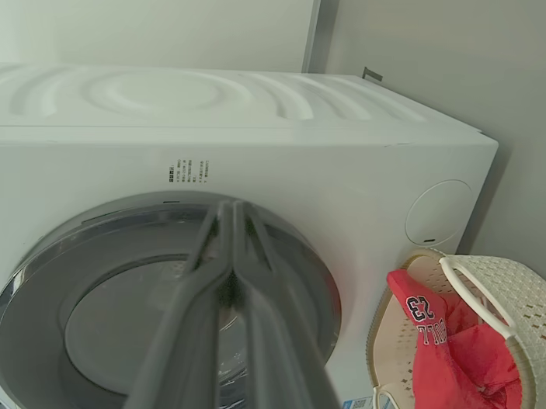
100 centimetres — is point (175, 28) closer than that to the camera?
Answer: yes
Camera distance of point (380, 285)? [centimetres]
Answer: approximately 49.7 centimetres
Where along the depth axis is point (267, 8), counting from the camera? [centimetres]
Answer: approximately 81.2 centimetres
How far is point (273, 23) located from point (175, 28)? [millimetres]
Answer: approximately 219 millimetres
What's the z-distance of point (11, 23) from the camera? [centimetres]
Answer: approximately 69.2 centimetres
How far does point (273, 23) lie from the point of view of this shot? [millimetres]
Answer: approximately 840 millimetres
